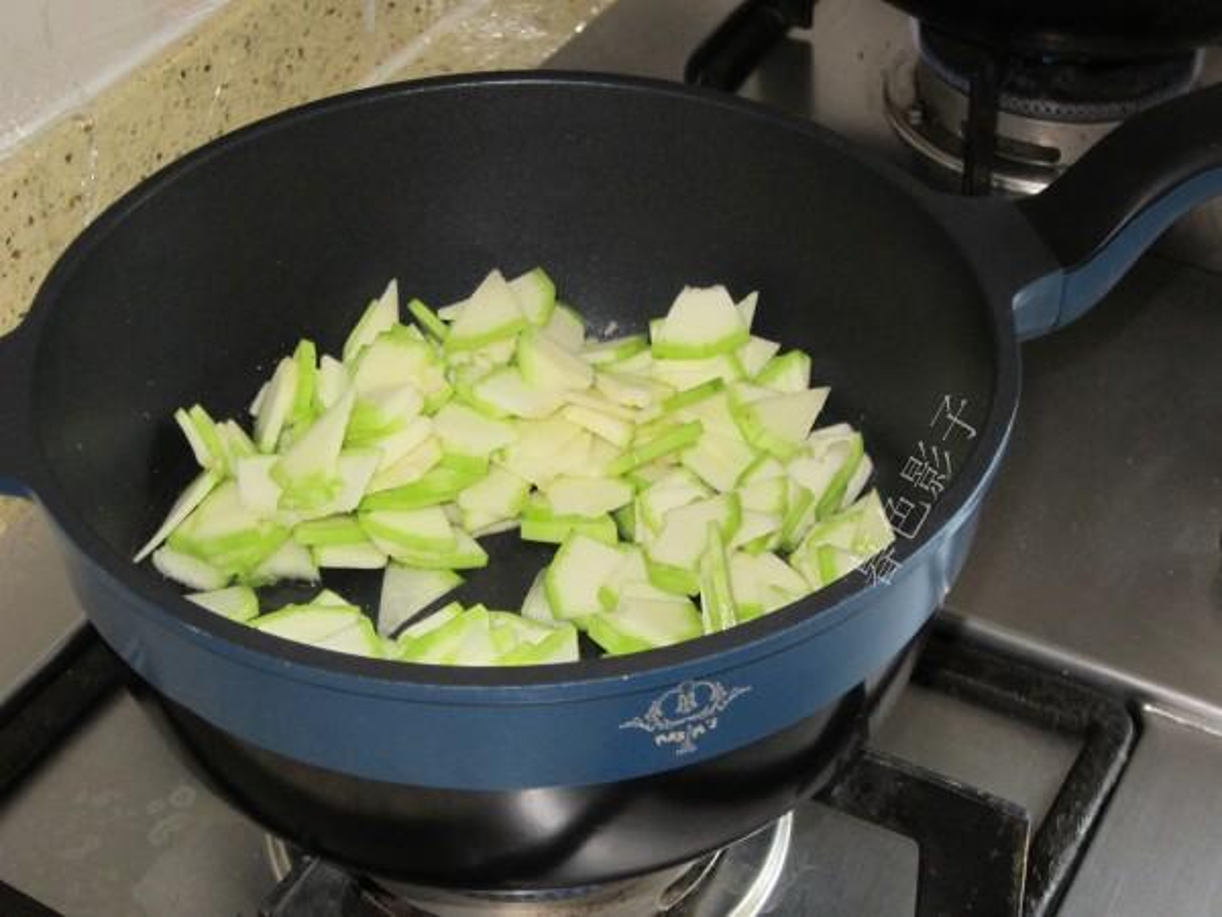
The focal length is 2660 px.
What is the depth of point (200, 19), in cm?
103.8
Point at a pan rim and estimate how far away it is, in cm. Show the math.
Location: (565, 673)
Endpoints: (35, 437), (1005, 428)
Span in the image = √((1005 - 35)² + (437 - 428)²) = 970 px
Physical span ≈ 26.7 cm
Distance from the camera = focal length · physical span / span in the image = 2660 · 26.7 / 970 = 73.2 cm
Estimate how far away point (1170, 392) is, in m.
1.022
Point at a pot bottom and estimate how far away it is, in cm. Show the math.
Location: (536, 816)
Endpoints: (218, 791), (829, 779)
Span in the image = √((829 - 218)² + (791 - 779)²) = 611 px
Physical span ≈ 18.0 cm
Distance from the camera = focal length · physical span / span in the image = 2660 · 18.0 / 611 = 78.4 cm
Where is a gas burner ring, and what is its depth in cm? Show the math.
Location: (1062, 80)
Endpoints: (921, 60), (1188, 90)
Span in the image = √((1188 - 921)² + (90 - 60)²) = 269 px
Physical span ≈ 10.9 cm
Distance from the camera = focal length · physical span / span in the image = 2660 · 10.9 / 269 = 107.8 cm
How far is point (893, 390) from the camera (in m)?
0.932
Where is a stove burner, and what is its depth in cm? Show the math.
Location: (1015, 111)
Endpoints: (889, 119), (1194, 82)
Span in the image = √((1194 - 889)² + (119 - 82)²) = 307 px
Physical span ≈ 12.5 cm
Distance from the camera = focal length · physical span / span in the image = 2660 · 12.5 / 307 = 108.3 cm
